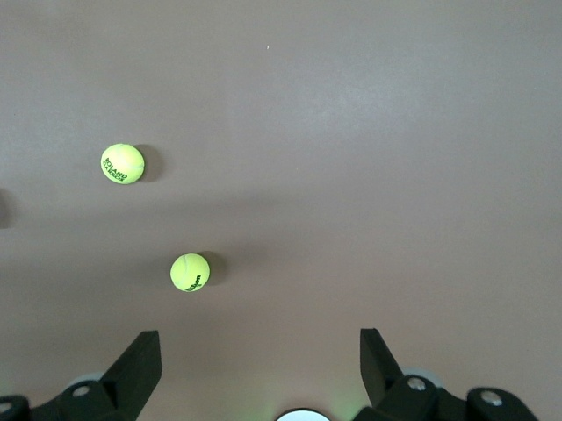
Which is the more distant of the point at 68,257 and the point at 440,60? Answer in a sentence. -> The more distant is the point at 68,257.
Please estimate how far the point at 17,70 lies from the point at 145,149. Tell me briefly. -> Roughly 25.5 cm.
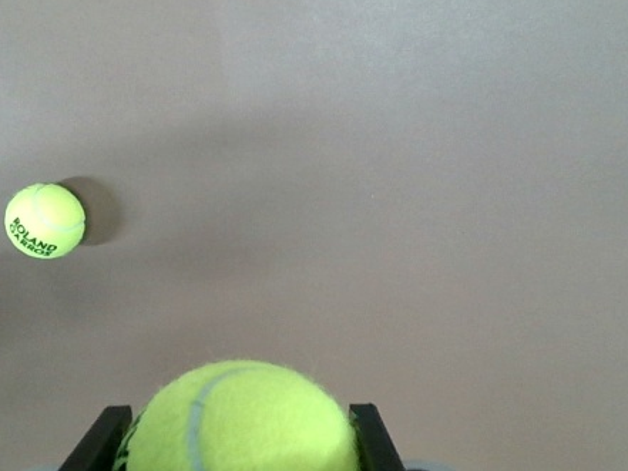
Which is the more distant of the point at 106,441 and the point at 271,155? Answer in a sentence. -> The more distant is the point at 271,155.
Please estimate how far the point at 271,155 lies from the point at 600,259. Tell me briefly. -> Roughly 32.6 cm.
